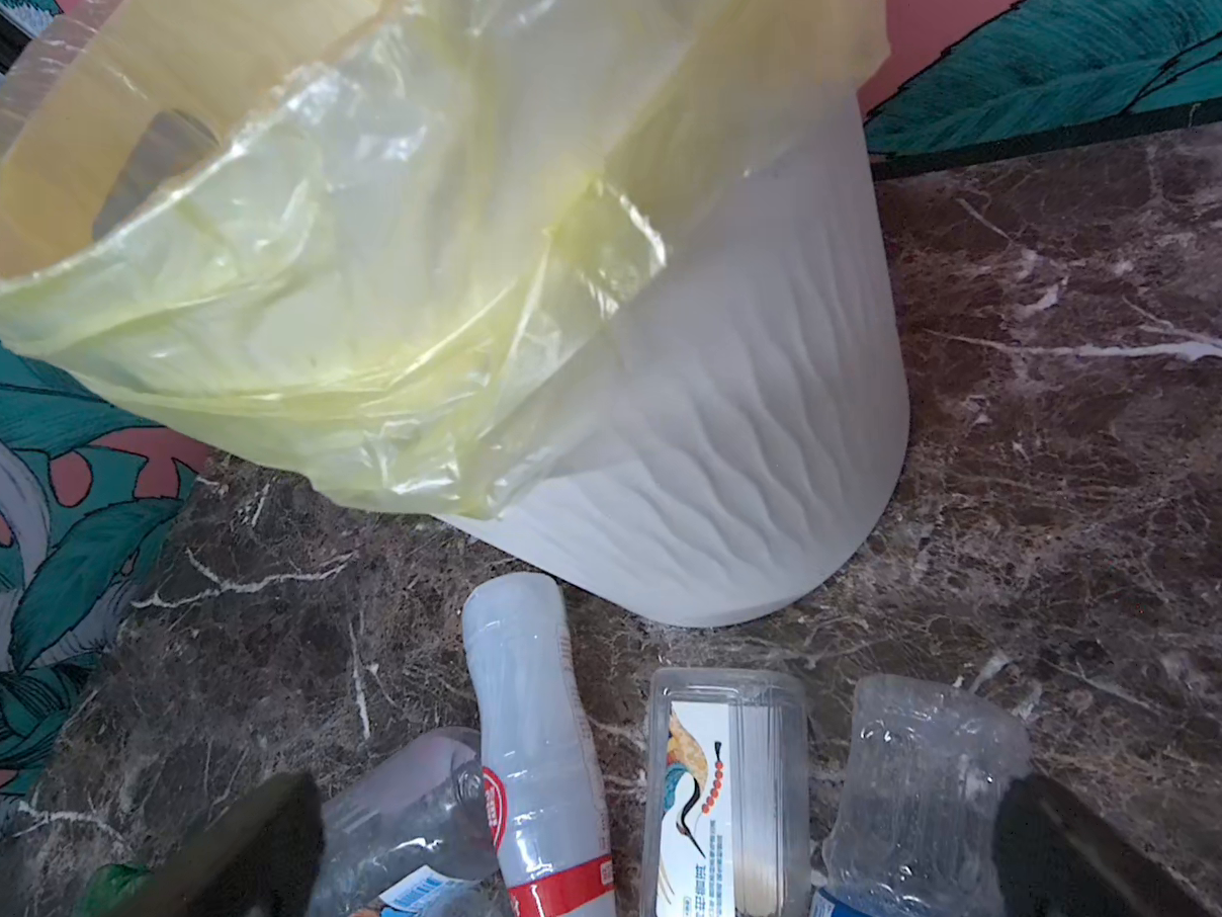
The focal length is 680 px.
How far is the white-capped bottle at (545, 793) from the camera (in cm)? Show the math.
True size ≈ 5.2 cm
Endpoints: (488, 801), (602, 786)
Size in pixels = √((602 - 488)² + (801 - 786)²) = 115 px
Distance = focal length · true size / size in pixels = 680 · 5.2 / 115 = 30.7 cm
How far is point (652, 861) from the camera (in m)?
0.26
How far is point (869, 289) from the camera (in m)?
0.25
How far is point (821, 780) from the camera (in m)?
0.30
